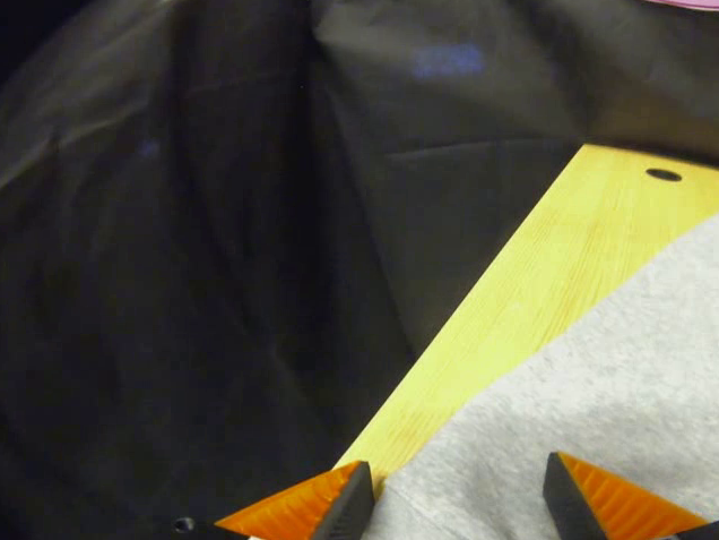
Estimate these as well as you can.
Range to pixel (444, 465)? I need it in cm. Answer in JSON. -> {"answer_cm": 12.9}
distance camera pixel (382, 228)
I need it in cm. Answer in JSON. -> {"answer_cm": 68.2}
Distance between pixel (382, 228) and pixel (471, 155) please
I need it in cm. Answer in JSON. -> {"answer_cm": 22.4}
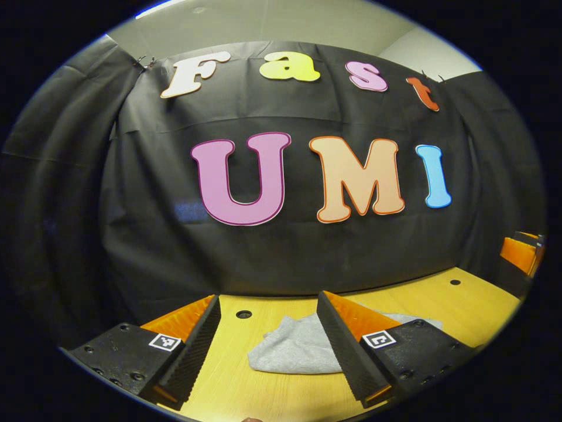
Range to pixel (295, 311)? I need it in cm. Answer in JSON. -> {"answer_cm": 53.4}
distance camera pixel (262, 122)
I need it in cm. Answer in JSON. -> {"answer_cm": 52.0}
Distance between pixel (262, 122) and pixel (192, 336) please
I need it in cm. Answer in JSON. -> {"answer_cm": 59.4}
